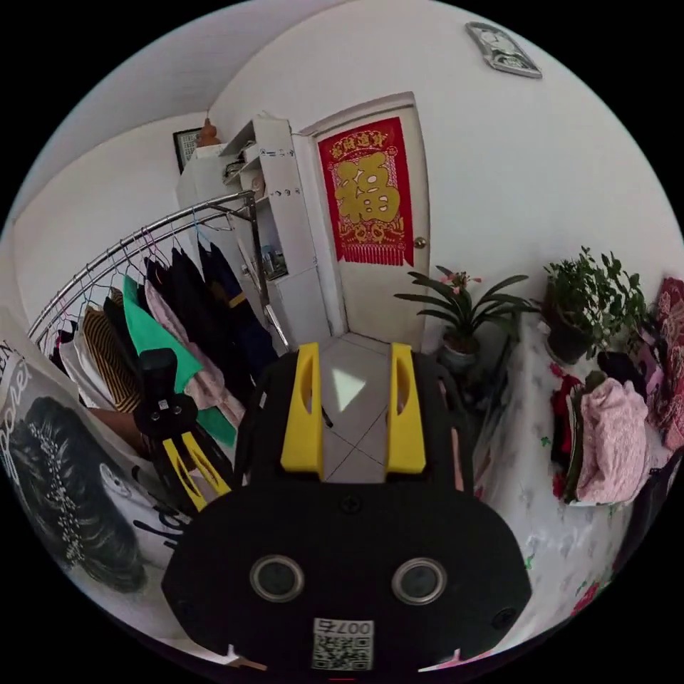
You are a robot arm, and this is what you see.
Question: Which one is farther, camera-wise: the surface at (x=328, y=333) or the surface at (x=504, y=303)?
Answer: surface at (x=328, y=333)

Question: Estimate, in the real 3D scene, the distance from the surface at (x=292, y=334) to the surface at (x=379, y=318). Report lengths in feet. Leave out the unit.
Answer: 2.4

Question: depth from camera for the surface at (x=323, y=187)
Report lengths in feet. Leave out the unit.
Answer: 3.9

